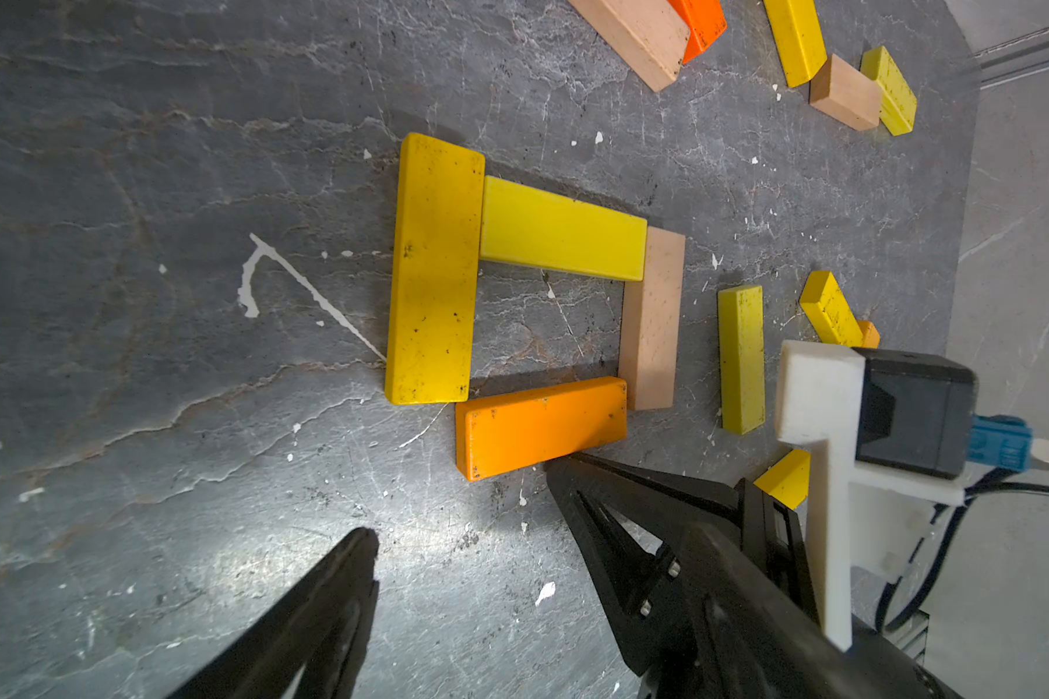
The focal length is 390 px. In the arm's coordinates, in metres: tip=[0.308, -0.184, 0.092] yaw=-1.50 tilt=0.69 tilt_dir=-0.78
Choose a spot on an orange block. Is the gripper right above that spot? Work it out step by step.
Orange block: at (523, 428)
Going straight down, the gripper lands at: (432, 459)
Offset right in the image ≈ 0.035 m
Offset up in the image ≈ 0.011 m
Image right, in the arm's axes = (cos(yaw), sin(yaw)) = (cos(-1.50), sin(-1.50)) = (0.071, -0.997)
Image up, in the arm's axes = (-sin(yaw), cos(yaw)) = (0.997, 0.071)
Move = offset right × image right + offset up × image up = 0.035 × (0.071, -0.997) + 0.011 × (0.997, 0.071) = (0.013, -0.034) m
New position = tip + move = (0.308, -0.184) + (0.013, -0.034) = (0.321, -0.218) m
Length of the move = √(0.013² + (-0.034)²) = 0.036 m
Lined up (within 0.02 m)? 0.036 ≥ 0.02, so no
